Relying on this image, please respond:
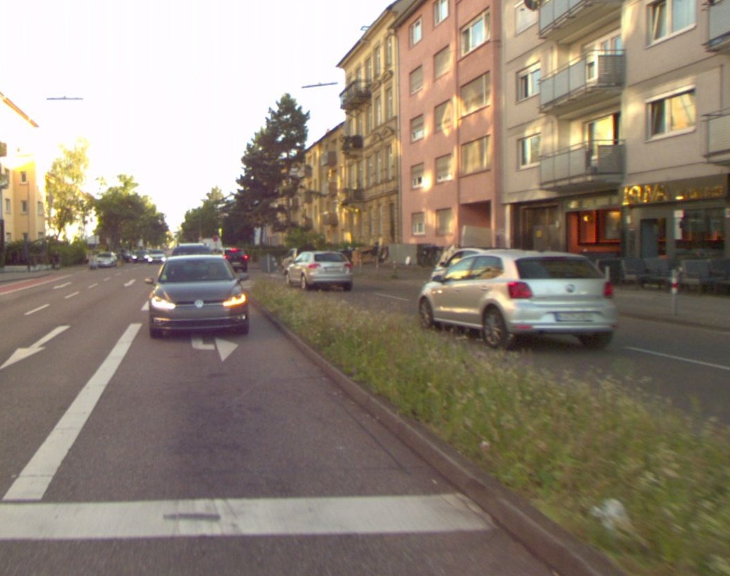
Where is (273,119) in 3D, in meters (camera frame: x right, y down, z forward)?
(-8.92, -15.74, 59.12)

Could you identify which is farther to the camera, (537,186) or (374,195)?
(374,195)

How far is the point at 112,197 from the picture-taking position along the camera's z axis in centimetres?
6285

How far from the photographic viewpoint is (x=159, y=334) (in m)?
10.3

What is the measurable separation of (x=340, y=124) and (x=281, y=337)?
153ft

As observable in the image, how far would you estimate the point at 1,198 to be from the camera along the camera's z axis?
48.2 metres

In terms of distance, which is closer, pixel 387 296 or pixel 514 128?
pixel 387 296

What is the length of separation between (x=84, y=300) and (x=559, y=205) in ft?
60.2

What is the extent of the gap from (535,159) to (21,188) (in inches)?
1792

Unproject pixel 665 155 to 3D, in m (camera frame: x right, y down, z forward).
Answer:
(8.12, -3.91, 21.74)

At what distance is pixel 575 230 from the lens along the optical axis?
88.6 feet

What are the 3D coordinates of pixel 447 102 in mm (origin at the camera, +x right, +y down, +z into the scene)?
(3845, -9975, 36497)

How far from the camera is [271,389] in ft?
24.9

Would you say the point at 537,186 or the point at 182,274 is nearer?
the point at 182,274

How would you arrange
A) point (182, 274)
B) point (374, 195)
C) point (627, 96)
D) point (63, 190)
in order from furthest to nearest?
point (63, 190)
point (374, 195)
point (627, 96)
point (182, 274)

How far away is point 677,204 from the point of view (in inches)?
861

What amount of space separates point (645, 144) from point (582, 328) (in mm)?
14848

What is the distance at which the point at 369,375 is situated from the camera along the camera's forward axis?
6.48 meters

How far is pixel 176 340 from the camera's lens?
1123cm

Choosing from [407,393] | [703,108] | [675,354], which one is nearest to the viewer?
[407,393]

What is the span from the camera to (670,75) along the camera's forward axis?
70.4 ft

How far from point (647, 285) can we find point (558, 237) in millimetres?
5620

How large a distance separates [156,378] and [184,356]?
1.44 meters
